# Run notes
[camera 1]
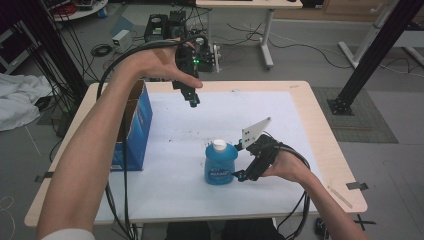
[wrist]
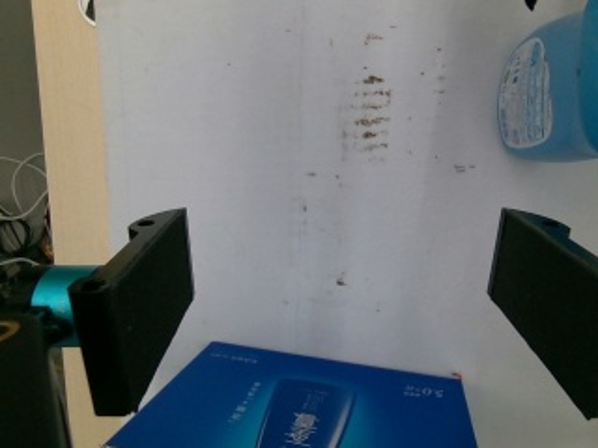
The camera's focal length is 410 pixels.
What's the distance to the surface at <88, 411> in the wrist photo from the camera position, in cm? 49.0 cm
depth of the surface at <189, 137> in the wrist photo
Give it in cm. 38.7 cm
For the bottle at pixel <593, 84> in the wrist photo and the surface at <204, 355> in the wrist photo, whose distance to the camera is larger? the surface at <204, 355> in the wrist photo
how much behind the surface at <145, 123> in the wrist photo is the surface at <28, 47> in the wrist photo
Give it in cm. 80.2 cm
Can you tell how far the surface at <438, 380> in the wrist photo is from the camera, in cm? 36.2 cm
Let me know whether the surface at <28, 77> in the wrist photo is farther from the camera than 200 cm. no
